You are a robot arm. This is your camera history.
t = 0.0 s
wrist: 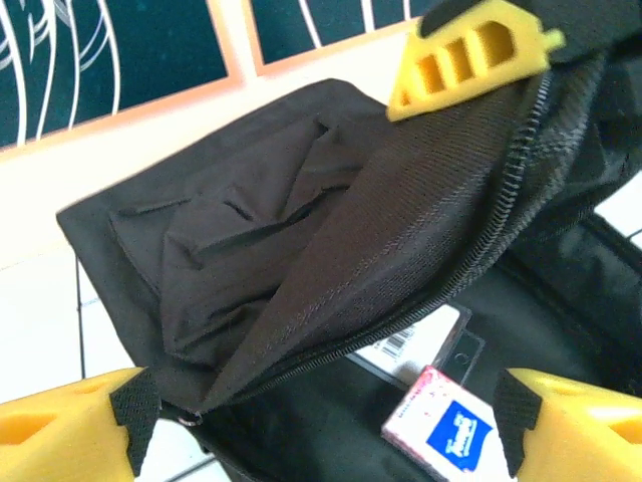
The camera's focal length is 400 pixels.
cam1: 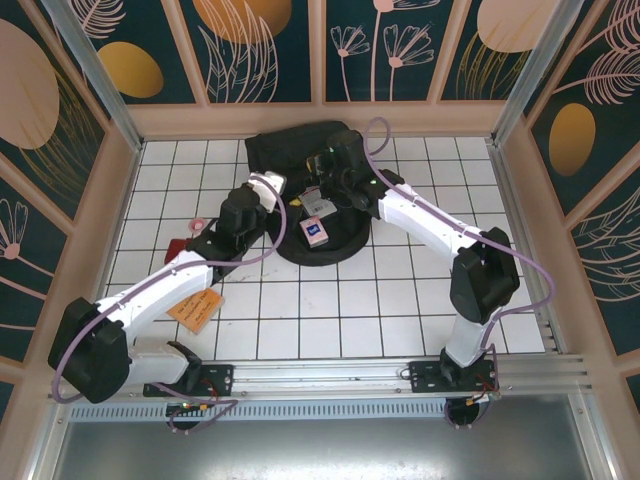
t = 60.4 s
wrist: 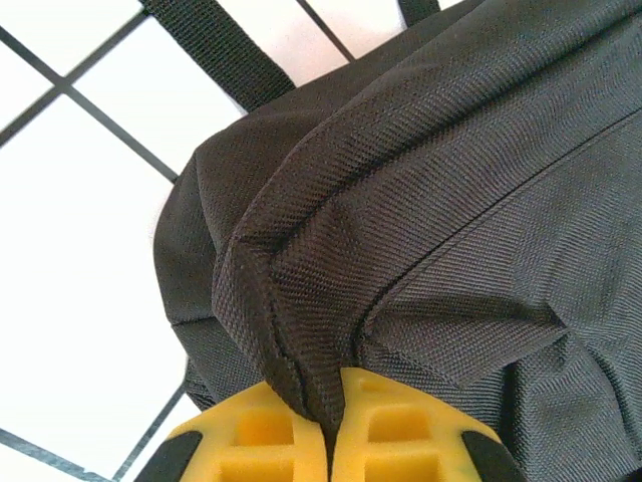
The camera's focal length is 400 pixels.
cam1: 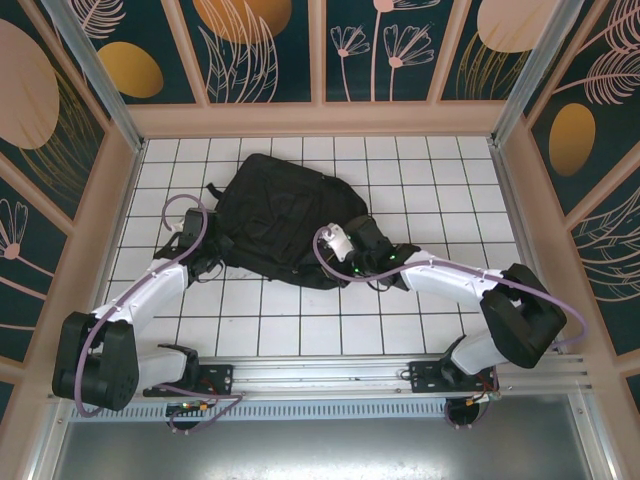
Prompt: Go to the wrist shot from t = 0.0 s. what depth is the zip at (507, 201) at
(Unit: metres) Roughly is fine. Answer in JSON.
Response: {"value_m": 0.10}

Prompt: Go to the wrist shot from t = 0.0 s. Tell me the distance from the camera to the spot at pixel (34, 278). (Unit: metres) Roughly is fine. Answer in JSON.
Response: {"value_m": 0.43}

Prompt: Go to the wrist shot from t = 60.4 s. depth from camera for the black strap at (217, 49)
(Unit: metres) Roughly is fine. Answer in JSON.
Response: {"value_m": 0.16}

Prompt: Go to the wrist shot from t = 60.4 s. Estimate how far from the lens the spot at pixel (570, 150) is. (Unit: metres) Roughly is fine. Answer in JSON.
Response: {"value_m": 0.16}

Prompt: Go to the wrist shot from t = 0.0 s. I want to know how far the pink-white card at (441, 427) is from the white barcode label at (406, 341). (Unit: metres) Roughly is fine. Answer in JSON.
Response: {"value_m": 0.08}

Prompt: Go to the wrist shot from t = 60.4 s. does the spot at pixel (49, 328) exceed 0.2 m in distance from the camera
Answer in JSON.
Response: {"value": false}

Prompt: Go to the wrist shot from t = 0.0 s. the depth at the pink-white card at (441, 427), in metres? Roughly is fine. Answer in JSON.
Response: {"value_m": 0.24}

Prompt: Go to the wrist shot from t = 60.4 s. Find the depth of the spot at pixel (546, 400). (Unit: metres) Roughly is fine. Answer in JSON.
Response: {"value_m": 0.16}

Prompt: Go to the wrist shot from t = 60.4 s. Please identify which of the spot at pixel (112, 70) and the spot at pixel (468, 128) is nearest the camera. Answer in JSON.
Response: {"value": "spot at pixel (468, 128)"}

